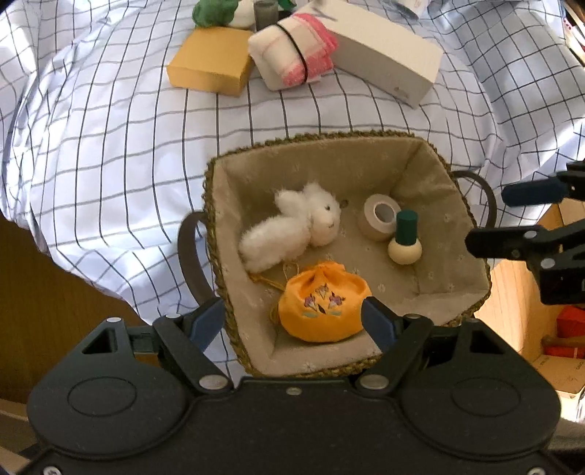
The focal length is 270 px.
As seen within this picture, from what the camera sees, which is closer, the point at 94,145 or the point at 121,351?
the point at 121,351

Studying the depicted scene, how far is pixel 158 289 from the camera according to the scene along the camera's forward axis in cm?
32.9

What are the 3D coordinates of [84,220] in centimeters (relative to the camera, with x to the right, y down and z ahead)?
(-22.2, -2.0, 22.2)

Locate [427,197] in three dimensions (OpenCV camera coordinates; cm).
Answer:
(14.3, -4.5, 26.9)

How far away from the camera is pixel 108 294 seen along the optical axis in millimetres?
347

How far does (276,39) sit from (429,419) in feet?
0.951

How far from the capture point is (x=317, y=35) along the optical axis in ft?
0.719

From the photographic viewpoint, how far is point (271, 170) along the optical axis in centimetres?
23.9

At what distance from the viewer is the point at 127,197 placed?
0.231 metres

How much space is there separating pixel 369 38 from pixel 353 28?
0.074ft

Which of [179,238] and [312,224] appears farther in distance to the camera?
[312,224]

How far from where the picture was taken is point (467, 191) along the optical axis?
303mm

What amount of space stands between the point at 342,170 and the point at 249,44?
160 millimetres

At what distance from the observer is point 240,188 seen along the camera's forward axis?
23.8 centimetres

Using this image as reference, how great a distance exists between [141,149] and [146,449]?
0.272 metres

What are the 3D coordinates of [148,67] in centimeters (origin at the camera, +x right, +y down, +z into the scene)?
(-18.3, -21.4, 25.3)

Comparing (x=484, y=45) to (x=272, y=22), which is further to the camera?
(x=484, y=45)

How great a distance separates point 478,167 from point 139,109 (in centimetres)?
42.1

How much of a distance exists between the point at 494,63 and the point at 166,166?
48.5cm

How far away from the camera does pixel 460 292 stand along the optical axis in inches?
8.98

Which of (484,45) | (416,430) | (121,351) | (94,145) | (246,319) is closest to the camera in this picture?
(416,430)

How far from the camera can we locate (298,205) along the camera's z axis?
241 mm

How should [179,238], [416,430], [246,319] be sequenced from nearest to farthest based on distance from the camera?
1. [416,430]
2. [179,238]
3. [246,319]
